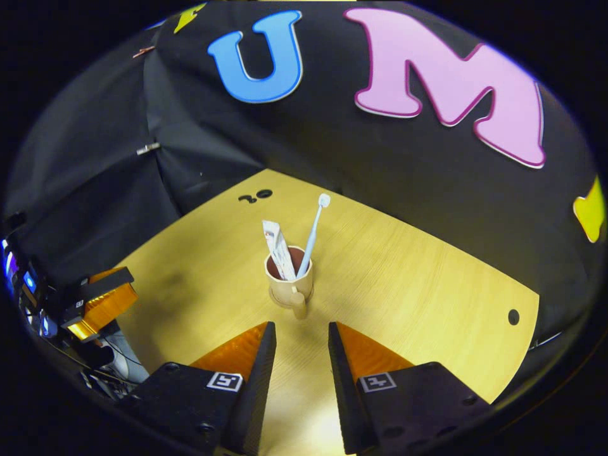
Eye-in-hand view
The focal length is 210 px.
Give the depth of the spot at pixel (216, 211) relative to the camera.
0.607 m
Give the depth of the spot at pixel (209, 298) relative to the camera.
0.380 m
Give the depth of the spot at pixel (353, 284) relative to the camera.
0.397 m
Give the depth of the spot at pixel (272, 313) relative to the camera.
0.358 m
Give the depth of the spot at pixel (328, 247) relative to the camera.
0.475 m
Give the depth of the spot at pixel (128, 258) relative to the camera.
0.489 m
